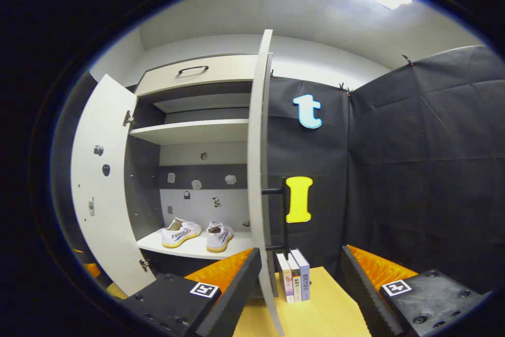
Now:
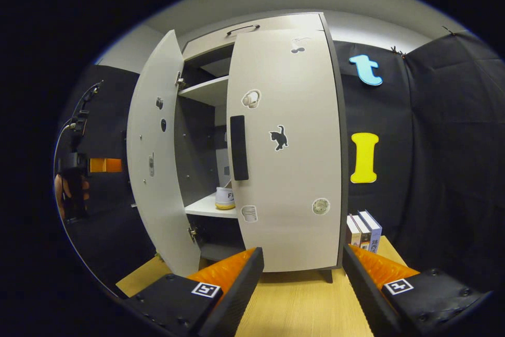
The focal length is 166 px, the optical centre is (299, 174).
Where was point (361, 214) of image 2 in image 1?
[292, 252]
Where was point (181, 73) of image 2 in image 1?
[133, 111]
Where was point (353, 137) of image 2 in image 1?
[288, 181]
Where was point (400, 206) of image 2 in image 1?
[336, 240]
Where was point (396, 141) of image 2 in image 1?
[330, 183]
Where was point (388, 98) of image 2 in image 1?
[326, 140]
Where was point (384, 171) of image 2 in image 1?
[318, 211]
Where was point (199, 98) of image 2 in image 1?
[147, 137]
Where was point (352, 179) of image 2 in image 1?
[287, 220]
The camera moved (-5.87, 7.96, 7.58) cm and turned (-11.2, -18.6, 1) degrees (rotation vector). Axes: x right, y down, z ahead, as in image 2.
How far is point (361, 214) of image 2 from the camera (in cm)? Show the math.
In image 1: (292, 252)
Lens distortion: too large to triangulate
Depth by eye: about 64.0 cm
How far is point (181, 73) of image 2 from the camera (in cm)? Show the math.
In image 1: (133, 111)
Lens distortion: too large to triangulate
Depth by eye: about 37.3 cm
